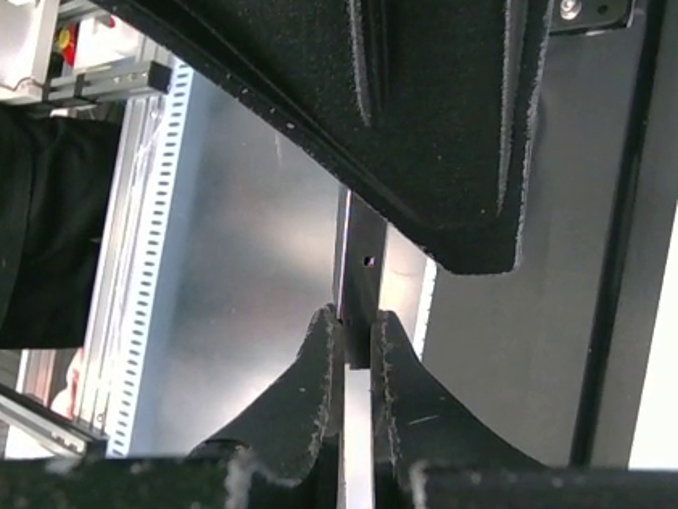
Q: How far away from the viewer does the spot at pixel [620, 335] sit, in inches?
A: 15.5
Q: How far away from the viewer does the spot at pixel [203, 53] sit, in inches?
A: 4.6
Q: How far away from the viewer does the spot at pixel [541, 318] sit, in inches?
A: 16.9
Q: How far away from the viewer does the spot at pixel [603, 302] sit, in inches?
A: 16.1
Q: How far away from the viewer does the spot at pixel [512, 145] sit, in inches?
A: 4.6
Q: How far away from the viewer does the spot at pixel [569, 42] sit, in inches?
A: 19.1
